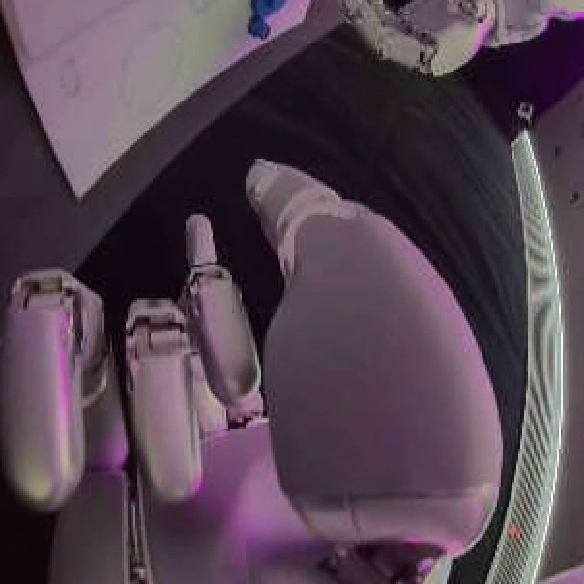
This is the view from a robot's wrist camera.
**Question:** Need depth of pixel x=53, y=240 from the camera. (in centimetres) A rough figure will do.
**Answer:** Approx. 16 cm.

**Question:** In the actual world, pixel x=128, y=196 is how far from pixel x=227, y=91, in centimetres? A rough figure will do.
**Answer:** Approx. 18 cm.

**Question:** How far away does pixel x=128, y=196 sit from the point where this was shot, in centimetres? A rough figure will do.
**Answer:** Approx. 25 cm.

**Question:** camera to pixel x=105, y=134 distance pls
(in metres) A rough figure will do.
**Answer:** Approx. 0.15 m.

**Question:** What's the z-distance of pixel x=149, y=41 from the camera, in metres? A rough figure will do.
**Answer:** Approx. 0.13 m.

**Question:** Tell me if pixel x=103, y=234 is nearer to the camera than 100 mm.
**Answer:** No.

